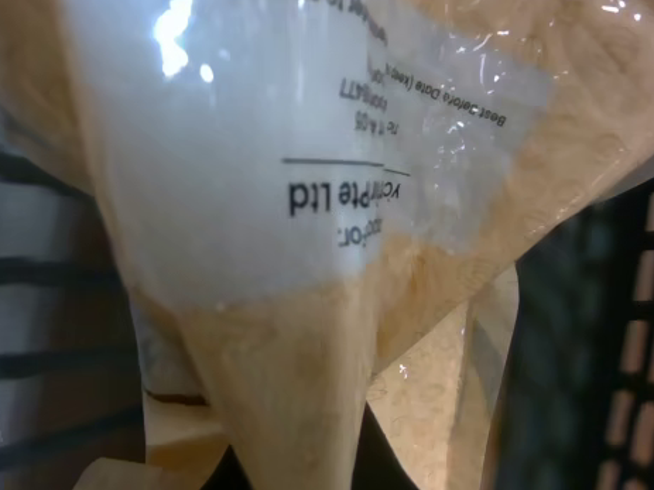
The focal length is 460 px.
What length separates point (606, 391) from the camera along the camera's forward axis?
246 millimetres

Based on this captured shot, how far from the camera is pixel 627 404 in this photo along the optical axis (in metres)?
0.228

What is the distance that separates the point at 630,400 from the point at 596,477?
0.049 m

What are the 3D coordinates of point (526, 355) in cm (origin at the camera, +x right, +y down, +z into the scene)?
(11.6, 6.4, 26.8)

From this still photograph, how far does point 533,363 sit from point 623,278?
0.068 m

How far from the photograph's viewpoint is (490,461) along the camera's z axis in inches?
10.35

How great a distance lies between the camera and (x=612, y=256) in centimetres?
25.8

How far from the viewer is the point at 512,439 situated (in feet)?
0.869

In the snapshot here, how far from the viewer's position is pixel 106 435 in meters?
0.215

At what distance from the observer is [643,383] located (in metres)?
0.220

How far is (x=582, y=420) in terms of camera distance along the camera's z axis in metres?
0.255

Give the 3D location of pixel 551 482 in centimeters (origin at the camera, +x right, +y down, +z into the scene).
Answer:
(12.7, 13.4, 25.7)

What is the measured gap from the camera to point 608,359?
0.250 m

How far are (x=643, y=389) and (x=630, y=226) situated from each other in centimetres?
8.7

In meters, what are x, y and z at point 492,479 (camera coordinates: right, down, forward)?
(0.095, 0.136, 0.263)

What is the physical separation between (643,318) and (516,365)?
7.0 centimetres
